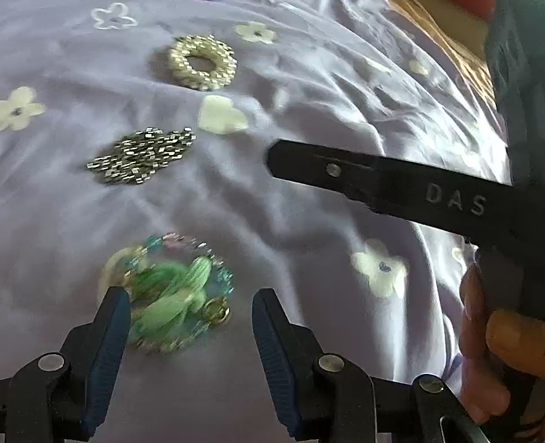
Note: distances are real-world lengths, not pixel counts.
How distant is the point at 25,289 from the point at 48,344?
0.031m

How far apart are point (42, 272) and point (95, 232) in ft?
0.118

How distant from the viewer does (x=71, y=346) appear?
77mm

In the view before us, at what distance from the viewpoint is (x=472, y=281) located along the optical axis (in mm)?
145

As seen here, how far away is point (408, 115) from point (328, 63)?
0.100m

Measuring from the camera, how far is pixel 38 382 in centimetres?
6.0

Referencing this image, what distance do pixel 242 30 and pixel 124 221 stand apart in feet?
0.817

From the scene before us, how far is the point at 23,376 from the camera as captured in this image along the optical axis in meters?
0.060

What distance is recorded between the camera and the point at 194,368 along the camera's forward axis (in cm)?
14.1

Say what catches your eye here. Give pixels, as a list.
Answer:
- pearl bracelet (202, 61)
- green tasselled bead bracelet (171, 292)
- silver chain (142, 157)

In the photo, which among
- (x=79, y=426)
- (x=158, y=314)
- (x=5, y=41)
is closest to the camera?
(x=79, y=426)

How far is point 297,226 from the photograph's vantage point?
20.8cm

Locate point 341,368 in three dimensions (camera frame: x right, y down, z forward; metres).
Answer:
(0.018, 0.036, 0.081)

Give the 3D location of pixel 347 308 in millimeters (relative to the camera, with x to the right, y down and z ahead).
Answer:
(41, 45, 178)

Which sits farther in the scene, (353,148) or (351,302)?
(353,148)

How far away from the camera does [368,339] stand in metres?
0.167

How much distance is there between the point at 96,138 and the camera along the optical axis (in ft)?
0.638

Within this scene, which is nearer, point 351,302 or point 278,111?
point 351,302
